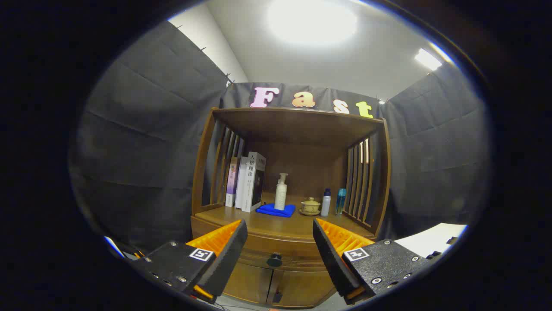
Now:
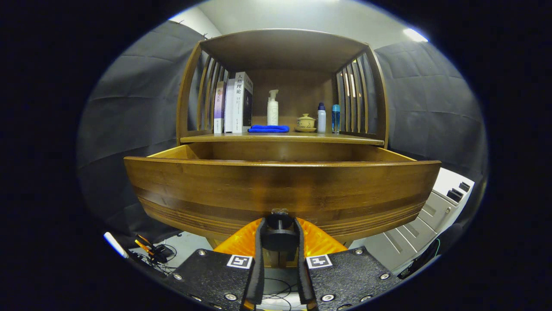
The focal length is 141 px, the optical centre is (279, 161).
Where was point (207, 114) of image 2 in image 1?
[220, 186]
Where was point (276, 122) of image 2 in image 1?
[282, 205]
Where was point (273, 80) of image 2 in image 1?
[285, 156]
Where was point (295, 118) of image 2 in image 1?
[301, 199]
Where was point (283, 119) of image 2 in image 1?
[291, 198]
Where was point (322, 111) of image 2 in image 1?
[327, 197]
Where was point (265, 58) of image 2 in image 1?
[280, 136]
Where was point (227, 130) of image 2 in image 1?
[237, 206]
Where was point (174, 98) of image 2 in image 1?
[193, 148]
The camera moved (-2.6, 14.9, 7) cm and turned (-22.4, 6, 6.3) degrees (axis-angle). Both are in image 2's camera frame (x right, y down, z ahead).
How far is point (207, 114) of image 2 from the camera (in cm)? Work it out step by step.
Match in image 1: (220, 186)
Lens distortion: too large to triangulate
Depth ≈ 42.9 cm
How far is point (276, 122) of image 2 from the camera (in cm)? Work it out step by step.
Match in image 1: (282, 205)
Lens distortion: too large to triangulate
Depth ≈ 52.8 cm
